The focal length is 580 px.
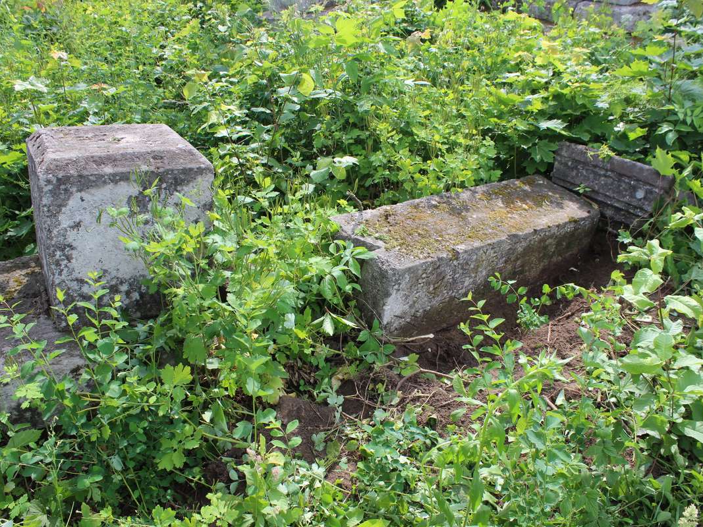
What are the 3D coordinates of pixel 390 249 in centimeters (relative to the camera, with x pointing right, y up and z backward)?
(18, 6, -261)

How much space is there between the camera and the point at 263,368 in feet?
6.79

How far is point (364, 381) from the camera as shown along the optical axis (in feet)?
8.21

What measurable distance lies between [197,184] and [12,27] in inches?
168

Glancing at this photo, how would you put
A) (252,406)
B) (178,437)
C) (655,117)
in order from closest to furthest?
(178,437) → (252,406) → (655,117)

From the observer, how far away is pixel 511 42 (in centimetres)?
460

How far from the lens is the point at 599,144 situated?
3.37 metres

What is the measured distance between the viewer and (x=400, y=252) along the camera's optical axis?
260 cm

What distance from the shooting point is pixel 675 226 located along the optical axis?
2.48 meters

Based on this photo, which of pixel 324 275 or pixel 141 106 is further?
pixel 141 106

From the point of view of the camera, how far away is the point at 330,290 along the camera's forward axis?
2.41m

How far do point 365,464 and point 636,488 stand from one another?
0.91 m

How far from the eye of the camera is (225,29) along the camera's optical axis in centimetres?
484

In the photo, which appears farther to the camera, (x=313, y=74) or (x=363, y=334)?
(x=313, y=74)

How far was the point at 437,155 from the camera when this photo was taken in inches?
138

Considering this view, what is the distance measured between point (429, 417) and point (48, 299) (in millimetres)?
1702

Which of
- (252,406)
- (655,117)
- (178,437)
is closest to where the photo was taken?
(178,437)

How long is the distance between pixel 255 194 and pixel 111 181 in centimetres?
64

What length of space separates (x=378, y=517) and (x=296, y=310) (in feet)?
3.00

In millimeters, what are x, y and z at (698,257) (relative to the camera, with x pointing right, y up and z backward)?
(1744, 31, -2893)

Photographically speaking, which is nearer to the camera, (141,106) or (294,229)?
(294,229)

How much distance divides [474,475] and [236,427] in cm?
85

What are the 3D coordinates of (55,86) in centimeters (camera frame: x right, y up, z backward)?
(-201, 120, -392)
